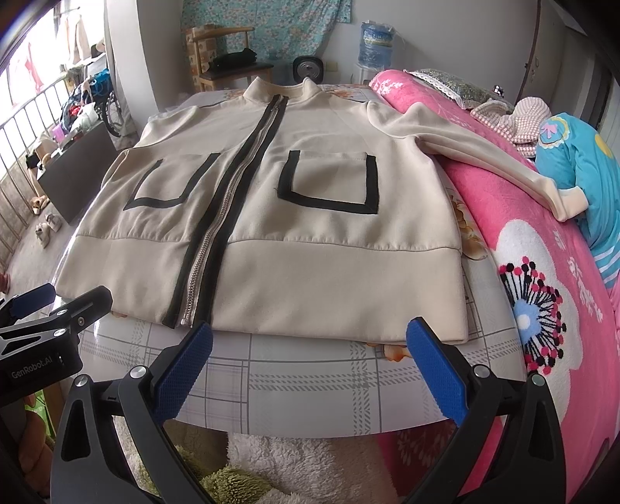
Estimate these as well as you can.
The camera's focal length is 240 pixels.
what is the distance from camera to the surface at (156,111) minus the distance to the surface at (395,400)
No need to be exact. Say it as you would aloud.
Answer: one hundred seven centimetres
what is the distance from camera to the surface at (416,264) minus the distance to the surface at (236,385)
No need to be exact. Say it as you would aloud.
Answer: five centimetres
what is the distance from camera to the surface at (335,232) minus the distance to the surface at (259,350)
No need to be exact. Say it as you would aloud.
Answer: six centimetres
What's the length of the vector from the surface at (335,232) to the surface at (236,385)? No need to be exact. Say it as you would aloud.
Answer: sixteen centimetres
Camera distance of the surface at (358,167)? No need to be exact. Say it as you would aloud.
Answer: twenty-nine centimetres
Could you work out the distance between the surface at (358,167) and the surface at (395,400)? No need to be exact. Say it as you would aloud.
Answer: twenty-seven centimetres
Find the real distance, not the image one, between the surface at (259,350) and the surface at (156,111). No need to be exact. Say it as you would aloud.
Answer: one hundred eighty-five centimetres
